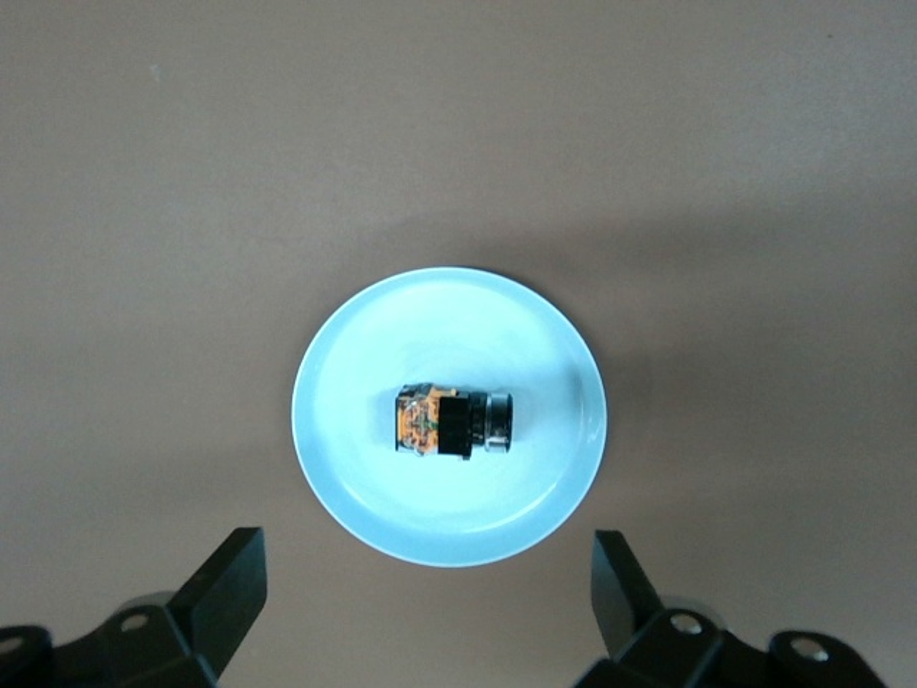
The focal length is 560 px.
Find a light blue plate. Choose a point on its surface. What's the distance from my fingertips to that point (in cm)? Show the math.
Where the fingertips would meet: at (428, 560), depth: about 16.4 cm
Light blue plate: at (460, 328), depth: about 33.0 cm
Ahead = object depth - fingertip depth = 33.0 - 16.4 = 16.6 cm
Right of the fingertips: about 0.9 cm
Down from the fingertips: about -7.5 cm
Total distance = sqrt(ahead^2 + right^2 + down^2) = sqrt(16.6^2 + 0.9^2 + (-7.5)^2) = 18.2 cm
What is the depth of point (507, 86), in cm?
30.5
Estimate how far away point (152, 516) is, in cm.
37.0
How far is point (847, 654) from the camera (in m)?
0.094
